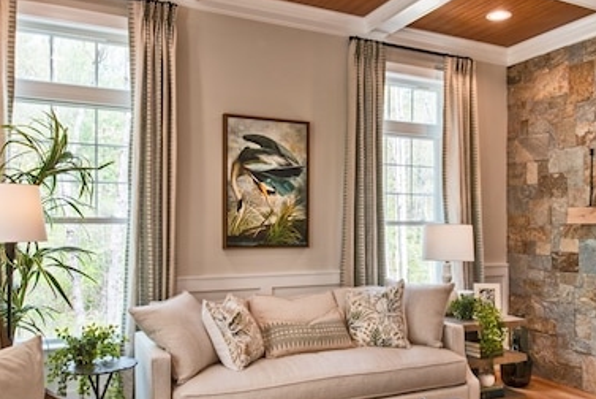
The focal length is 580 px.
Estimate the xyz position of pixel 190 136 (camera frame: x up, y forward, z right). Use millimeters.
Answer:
(442, 4177, -751)

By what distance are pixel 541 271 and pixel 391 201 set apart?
4.87 ft

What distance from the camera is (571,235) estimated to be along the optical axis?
4.66 m

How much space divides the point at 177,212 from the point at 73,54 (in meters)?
1.24

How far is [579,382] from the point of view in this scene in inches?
178

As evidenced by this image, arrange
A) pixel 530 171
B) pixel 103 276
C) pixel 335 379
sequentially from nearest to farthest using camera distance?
pixel 335 379 → pixel 103 276 → pixel 530 171

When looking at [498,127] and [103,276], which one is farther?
[498,127]

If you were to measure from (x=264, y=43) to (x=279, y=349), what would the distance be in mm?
2280

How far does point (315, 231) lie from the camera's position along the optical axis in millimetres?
4527

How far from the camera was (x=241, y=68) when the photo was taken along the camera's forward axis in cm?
434

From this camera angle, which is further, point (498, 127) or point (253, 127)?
point (498, 127)

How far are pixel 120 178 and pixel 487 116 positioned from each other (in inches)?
130

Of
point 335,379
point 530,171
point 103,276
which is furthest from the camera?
point 530,171

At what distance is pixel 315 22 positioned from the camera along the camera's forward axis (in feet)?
14.9

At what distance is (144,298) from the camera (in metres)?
3.88

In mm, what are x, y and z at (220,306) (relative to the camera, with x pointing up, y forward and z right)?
(-636, 3475, -453)

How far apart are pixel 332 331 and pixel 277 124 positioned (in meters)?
1.63

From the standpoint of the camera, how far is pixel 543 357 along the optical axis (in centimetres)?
487

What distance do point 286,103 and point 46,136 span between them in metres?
1.68

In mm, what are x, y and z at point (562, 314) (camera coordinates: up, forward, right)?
(-978, 4707, 2252)

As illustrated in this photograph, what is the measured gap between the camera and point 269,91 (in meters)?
4.43

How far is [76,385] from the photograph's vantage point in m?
3.80

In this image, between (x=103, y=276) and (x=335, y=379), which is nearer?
(x=335, y=379)
